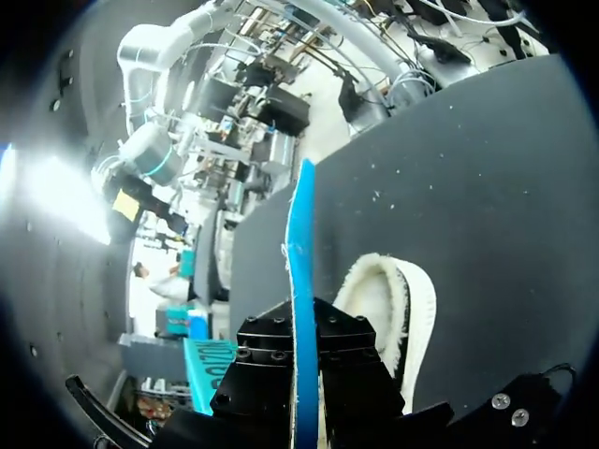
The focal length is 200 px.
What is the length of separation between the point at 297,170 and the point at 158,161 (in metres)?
1.683

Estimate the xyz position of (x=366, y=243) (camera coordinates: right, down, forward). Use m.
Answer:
(0.067, 0.015, 0.211)

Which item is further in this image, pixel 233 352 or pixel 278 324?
pixel 233 352

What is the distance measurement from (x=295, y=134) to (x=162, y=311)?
231.3cm

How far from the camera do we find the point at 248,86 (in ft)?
9.903

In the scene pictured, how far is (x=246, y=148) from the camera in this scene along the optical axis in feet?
6.734

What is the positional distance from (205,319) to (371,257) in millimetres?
1323

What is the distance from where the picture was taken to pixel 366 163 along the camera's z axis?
0.763 feet

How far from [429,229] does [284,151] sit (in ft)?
6.509

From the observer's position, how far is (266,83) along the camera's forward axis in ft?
10.112

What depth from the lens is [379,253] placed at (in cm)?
19.4

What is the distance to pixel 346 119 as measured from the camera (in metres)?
0.877

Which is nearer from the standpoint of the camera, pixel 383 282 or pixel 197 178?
pixel 383 282

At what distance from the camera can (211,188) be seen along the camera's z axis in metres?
3.564

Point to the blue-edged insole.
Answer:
[301,244]

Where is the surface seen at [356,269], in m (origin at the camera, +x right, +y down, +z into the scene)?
(0.042, 0.033, 0.158)

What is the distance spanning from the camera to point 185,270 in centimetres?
240.5

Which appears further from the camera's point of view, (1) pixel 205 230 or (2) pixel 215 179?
(2) pixel 215 179
